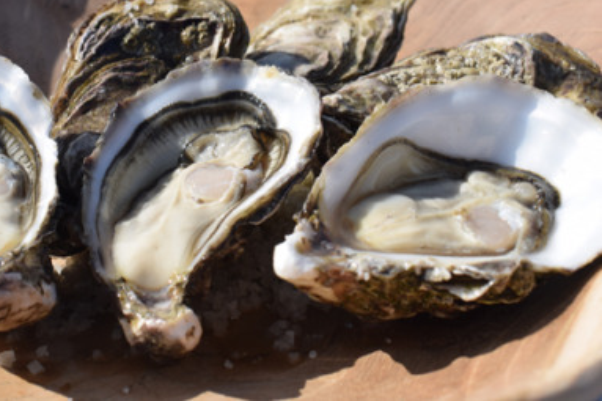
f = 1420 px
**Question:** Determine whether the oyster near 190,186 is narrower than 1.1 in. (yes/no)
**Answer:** No.

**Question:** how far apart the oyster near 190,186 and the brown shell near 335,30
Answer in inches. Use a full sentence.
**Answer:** The estimated distance from the brown shell near 335,30 to the oyster near 190,186 is 4.3 in.

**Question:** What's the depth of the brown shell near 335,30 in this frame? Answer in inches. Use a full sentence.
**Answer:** The brown shell near 335,30 sits 19.4 in from the camera.

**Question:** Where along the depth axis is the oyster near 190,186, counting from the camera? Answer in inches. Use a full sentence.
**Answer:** The oyster near 190,186 sits 16.1 in from the camera.

